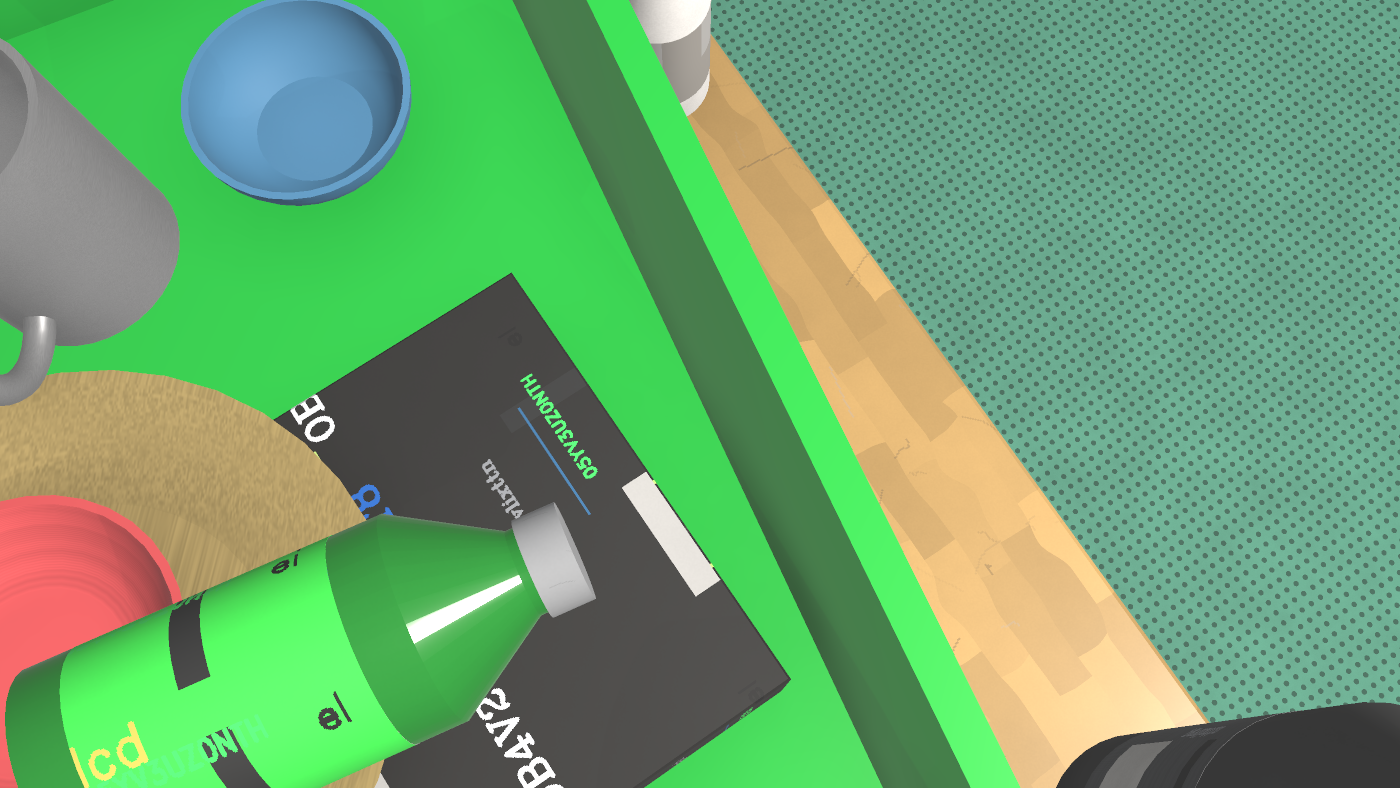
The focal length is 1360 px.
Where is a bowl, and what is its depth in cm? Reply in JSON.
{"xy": [297, 100], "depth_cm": 58.6}
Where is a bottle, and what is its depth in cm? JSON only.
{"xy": [298, 661], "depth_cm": 35.0}
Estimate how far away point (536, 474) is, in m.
0.48
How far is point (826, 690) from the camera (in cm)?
52.0
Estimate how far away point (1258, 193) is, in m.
1.35
